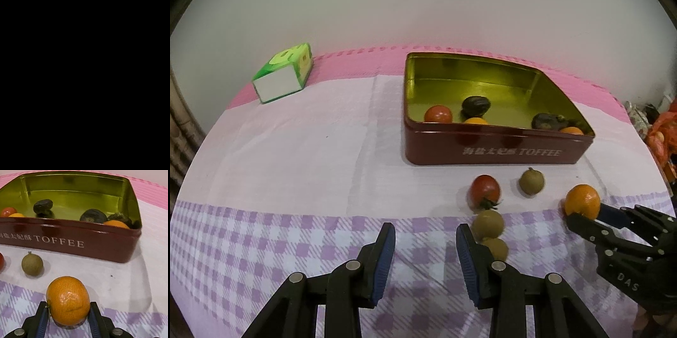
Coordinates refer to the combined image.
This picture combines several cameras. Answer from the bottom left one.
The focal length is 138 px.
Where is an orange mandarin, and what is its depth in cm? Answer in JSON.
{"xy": [68, 301], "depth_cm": 10.1}
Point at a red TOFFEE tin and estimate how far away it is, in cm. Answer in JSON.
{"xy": [59, 240], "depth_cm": 15.4}
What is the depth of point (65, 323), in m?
0.11
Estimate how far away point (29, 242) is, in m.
0.17
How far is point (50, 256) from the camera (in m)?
0.17
